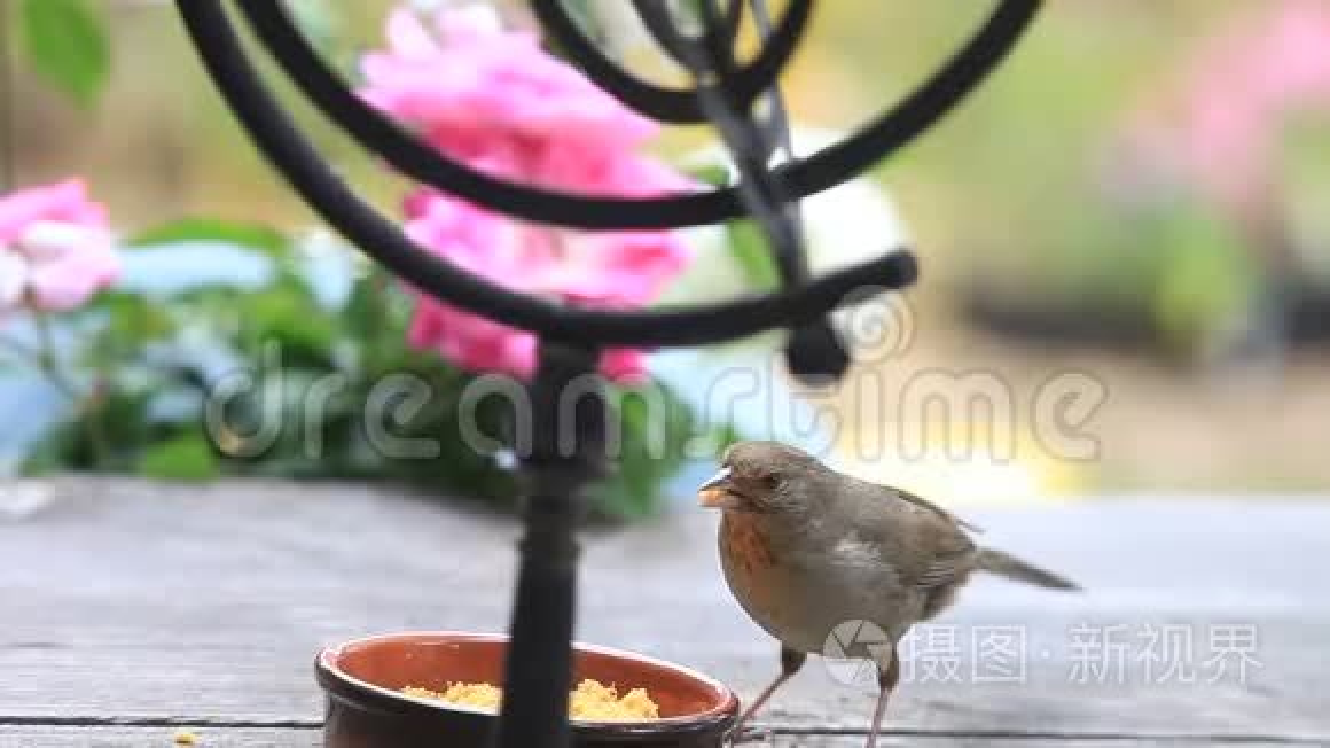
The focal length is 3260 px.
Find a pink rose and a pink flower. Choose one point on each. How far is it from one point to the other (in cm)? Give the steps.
Pink rose: pixel (535, 276), depth: about 131.4 cm
Pink flower: pixel (491, 88), depth: about 132.7 cm
Offset across the image: about 7.9 cm
Depth offset = 132.7 - 131.4 = 1.3 cm
Straight-line distance = sqrt(offset across the image^2 + depth offset^2) = sqrt(7.9^2 + 1.3^2) = 8.0 cm
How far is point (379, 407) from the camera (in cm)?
154.9
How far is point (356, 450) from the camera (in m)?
1.551
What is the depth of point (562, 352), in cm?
86.8
